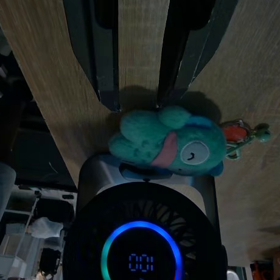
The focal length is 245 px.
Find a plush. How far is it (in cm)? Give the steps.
Location: (171, 143)
Endpoints: (120, 127), (226, 150)
Size in the image = sqrt((226 - 120)^2 + (150 - 127)^2) = 108 px
Physical size ≈ 9.2 cm
Distance from the camera = focal length * physical size / size in the image = 245 * 9.2 / 108 = 20.9 cm
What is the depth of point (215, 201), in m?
0.254
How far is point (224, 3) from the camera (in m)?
0.061
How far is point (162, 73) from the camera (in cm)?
9.9
